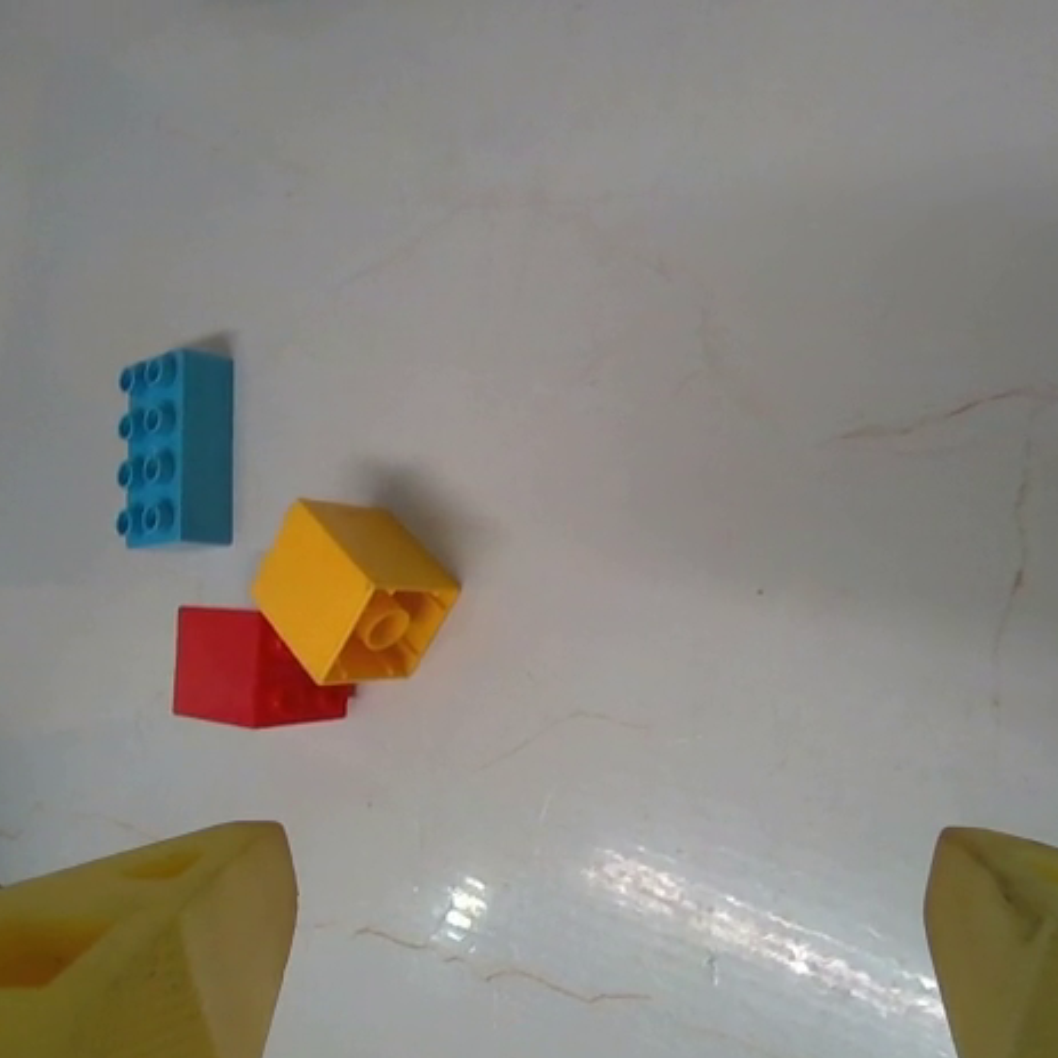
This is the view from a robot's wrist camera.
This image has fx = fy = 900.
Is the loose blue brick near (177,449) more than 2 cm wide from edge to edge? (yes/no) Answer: Yes
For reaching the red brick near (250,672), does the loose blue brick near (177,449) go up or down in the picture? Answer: down
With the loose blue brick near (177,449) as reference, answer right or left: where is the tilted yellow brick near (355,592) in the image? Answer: right
